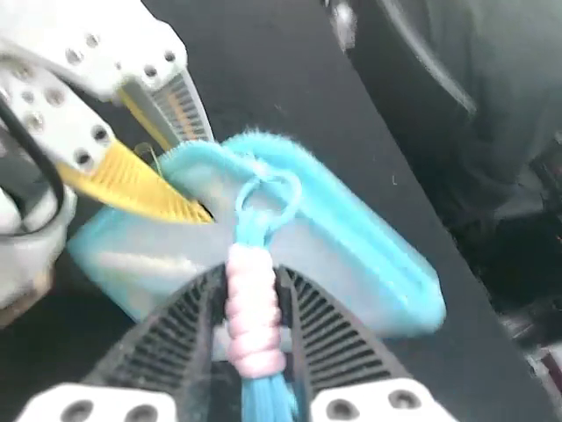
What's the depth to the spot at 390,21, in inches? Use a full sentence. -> The spot at 390,21 sits 30.0 in from the camera.
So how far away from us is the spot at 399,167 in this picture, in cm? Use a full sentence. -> The camera is separated from the spot at 399,167 by 56.8 cm.
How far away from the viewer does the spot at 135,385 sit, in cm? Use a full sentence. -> The spot at 135,385 has a depth from the camera of 7.8 cm.
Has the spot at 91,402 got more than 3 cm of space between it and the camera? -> yes
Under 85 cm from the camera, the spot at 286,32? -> yes
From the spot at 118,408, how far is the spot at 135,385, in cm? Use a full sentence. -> From the spot at 118,408 to the spot at 135,385 it is 0.8 cm.
